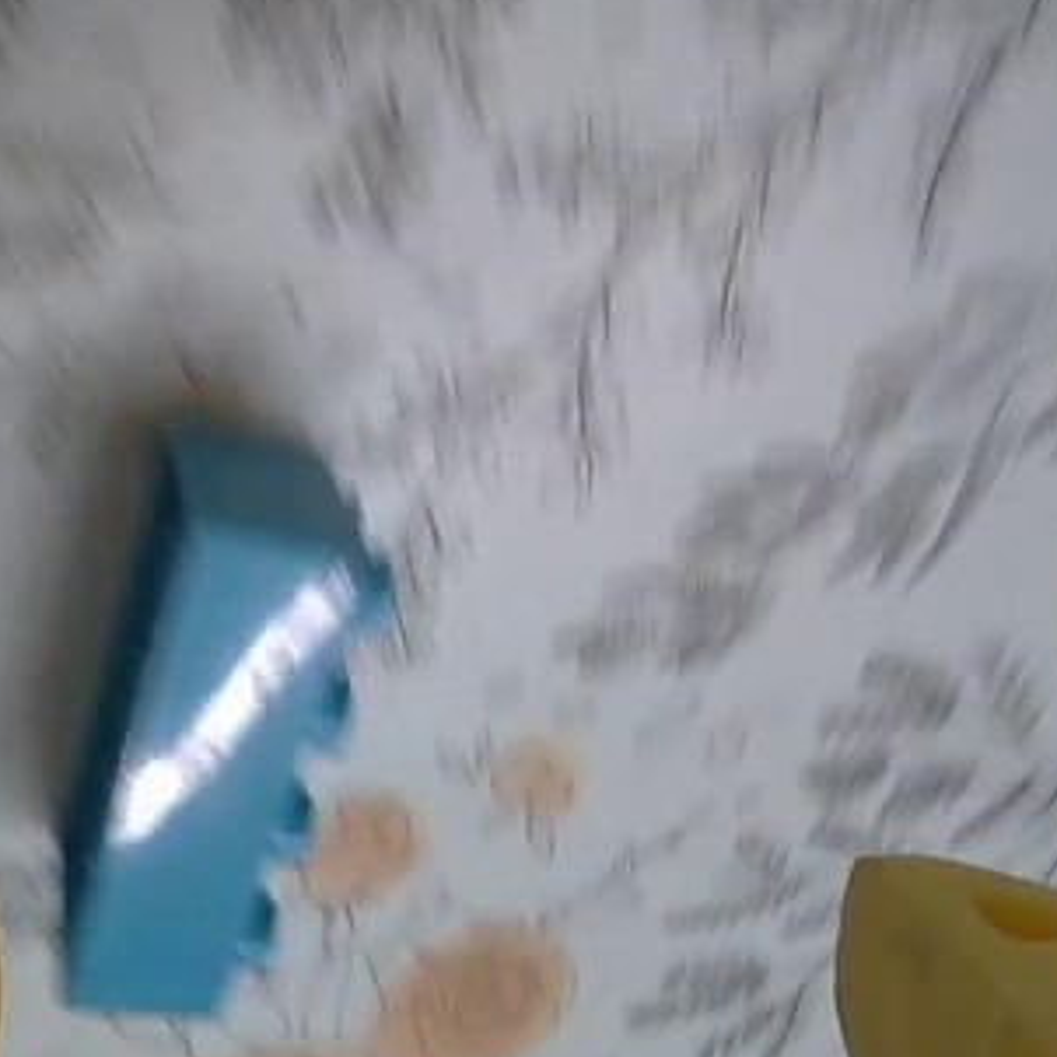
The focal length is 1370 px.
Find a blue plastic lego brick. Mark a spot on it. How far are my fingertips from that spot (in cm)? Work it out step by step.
Where the fingertips would meet: at (416, 924), depth ≈ 9.4 cm
Blue plastic lego brick: at (257, 579), depth ≈ 14.2 cm
Ahead = object depth - fingertip depth = 14.2 - 9.4 = 4.8 cm
Right of the fingertips ≈ -1.6 cm
Down from the fingertips ≈ -1.8 cm
Total distance = sqrt(ahead^2 + right^2 + down^2) = sqrt(4.8^2 + (-1.6)^2 + (-1.8)^2) = 5.4 cm
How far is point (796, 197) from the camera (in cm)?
17.5
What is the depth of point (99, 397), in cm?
16.3
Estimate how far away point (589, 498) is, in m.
0.184
